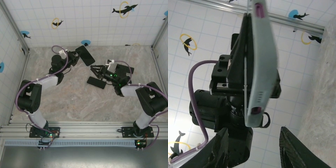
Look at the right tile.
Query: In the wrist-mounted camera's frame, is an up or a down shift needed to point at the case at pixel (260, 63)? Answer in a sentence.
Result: Seen from the hand camera, aiming at the case at pixel (260, 63) calls for a shift up.
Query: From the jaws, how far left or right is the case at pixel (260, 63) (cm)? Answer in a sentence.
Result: The sideways correction needed to align the end effector with the case at pixel (260, 63) is 0.2 centimeters to the right.
